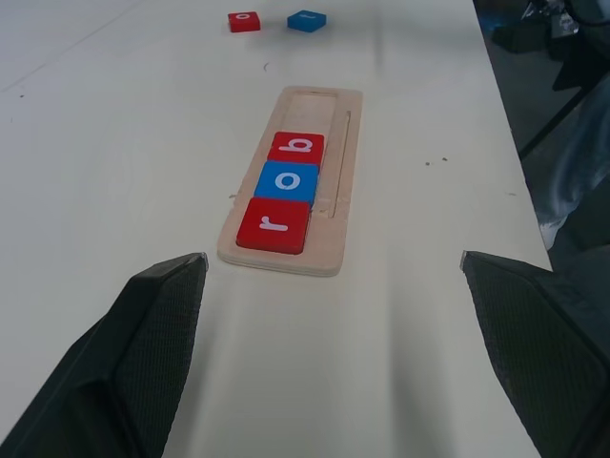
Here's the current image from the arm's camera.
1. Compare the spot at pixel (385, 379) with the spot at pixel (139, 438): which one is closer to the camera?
spot at pixel (139, 438)
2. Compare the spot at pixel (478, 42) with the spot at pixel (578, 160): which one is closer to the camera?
spot at pixel (478, 42)
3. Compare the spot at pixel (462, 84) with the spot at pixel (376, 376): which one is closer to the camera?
spot at pixel (376, 376)
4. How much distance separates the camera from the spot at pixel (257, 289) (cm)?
19.4
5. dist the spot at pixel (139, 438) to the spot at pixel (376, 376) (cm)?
11.9
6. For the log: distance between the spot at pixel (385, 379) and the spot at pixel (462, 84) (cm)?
28.2
